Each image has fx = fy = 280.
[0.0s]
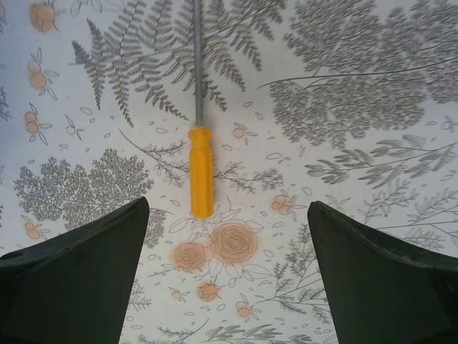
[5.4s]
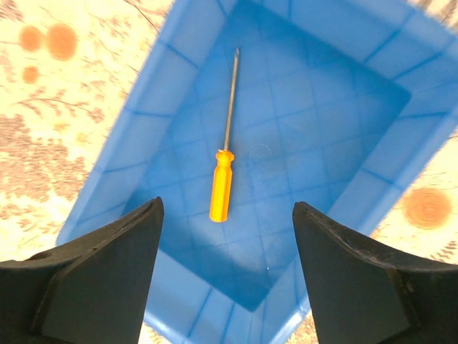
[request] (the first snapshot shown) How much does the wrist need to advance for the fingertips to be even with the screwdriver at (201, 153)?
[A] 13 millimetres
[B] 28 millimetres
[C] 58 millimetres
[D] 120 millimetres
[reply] C
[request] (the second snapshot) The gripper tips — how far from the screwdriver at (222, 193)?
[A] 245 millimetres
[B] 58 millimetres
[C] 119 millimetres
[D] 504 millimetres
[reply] C
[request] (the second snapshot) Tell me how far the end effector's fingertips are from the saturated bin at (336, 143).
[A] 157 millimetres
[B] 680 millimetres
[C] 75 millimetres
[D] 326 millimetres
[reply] A
